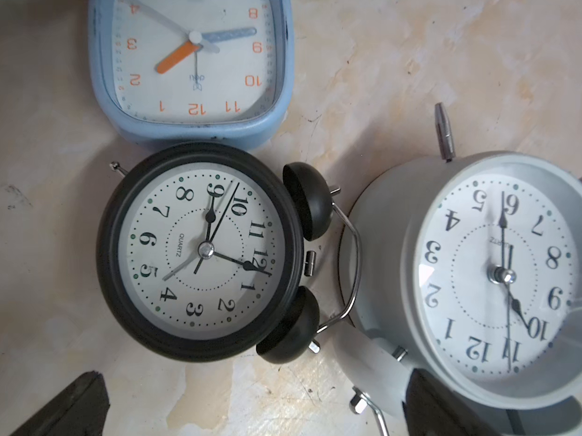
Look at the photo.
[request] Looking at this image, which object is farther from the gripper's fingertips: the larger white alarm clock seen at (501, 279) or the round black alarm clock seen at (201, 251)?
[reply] larger white alarm clock
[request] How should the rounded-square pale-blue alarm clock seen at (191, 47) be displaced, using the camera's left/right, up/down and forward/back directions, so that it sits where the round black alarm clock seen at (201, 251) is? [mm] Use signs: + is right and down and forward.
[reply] [+8, +88, -17]
